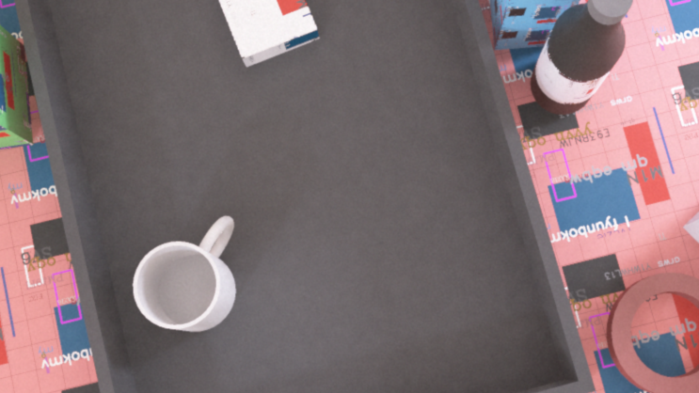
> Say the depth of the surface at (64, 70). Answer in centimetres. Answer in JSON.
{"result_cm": 97.1}
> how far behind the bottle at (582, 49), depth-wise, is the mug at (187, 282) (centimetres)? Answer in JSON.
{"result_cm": 14.4}
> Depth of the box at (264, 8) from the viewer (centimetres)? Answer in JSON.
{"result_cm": 94.3}
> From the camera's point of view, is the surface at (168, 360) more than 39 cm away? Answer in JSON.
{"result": true}
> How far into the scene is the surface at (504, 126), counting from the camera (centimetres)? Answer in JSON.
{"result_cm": 86.9}
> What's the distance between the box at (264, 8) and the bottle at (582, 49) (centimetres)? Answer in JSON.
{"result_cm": 31.2}
